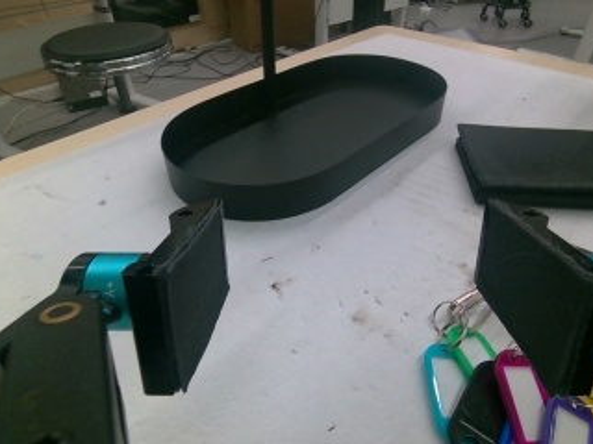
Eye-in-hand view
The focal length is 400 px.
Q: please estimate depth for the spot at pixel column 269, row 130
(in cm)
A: 37.6 cm.
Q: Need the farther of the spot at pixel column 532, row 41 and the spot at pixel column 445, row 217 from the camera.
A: The spot at pixel column 532, row 41.
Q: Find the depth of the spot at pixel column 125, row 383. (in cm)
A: 18.6 cm.
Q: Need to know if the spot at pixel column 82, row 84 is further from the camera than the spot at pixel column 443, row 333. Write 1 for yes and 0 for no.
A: 1
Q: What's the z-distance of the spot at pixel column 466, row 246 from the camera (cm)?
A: 24.9 cm.
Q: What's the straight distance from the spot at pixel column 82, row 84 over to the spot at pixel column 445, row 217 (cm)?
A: 223.8 cm.
